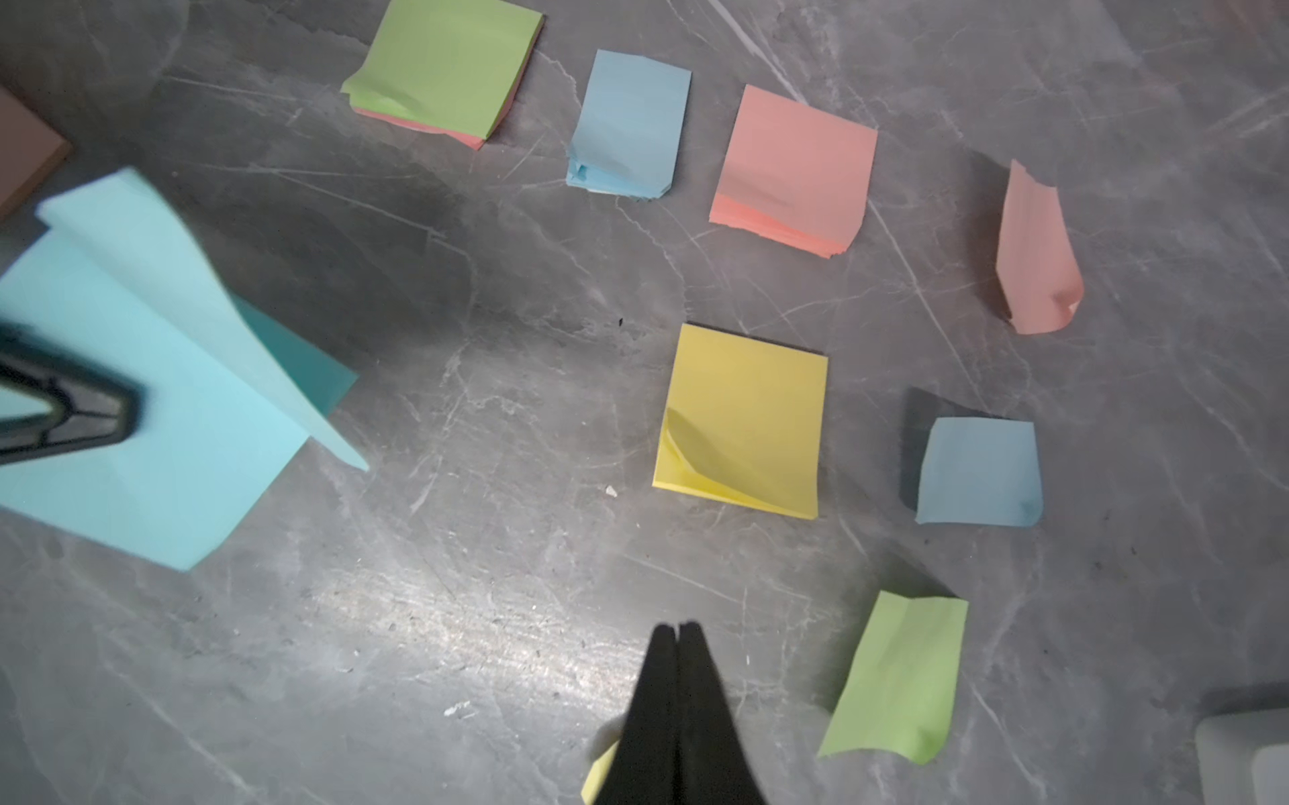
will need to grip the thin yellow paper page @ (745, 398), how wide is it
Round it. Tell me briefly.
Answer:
The width across the thin yellow paper page @ (745, 398) works out to 8 centimetres.
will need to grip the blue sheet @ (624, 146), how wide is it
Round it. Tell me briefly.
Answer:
The width across the blue sheet @ (624, 146) works out to 5 centimetres.
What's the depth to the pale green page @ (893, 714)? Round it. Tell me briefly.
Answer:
The camera sees the pale green page @ (893, 714) at a depth of 22 centimetres.
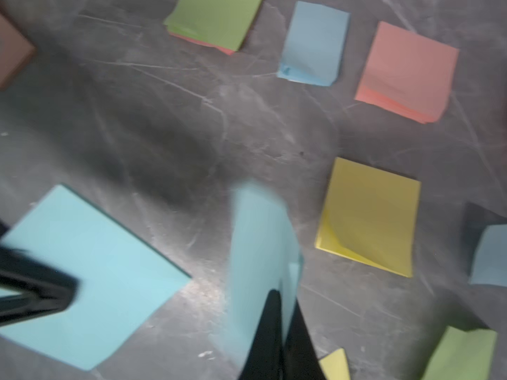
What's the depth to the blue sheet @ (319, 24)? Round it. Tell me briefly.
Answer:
The camera sees the blue sheet @ (319, 24) at a depth of 22 centimetres.
